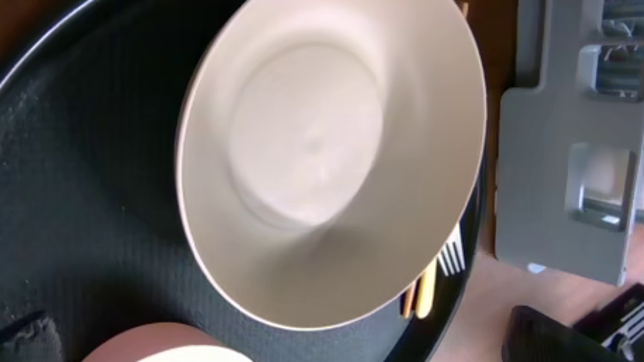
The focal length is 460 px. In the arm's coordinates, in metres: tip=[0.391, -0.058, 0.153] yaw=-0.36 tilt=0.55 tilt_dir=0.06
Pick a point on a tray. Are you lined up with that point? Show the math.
Tray: at (48, 235)
Spot straight below the gripper: (125, 168)
Offset right in the picture: about -0.040 m
Offset up in the picture: about -0.030 m
Picture right, in the arm's axes = (cos(yaw), sin(yaw)) = (cos(-0.36), sin(-0.36)) = (0.936, -0.352)
Picture up, in the arm's axes = (-sin(yaw), cos(yaw)) = (0.352, 0.936)
Move = offset right * picture right + offset up * picture up = -0.040 * (0.936, -0.352) + (-0.030) * (0.352, 0.936) = (-0.048, -0.014) m
Target = tip + move = (0.391, -0.058) + (-0.048, -0.014) = (0.343, -0.072) m
Distance to move = sqrt((-0.048)^2 + (-0.014)^2) = 0.050 m
Lined up (within 0.02 m)? 0.050 >= 0.02, so no
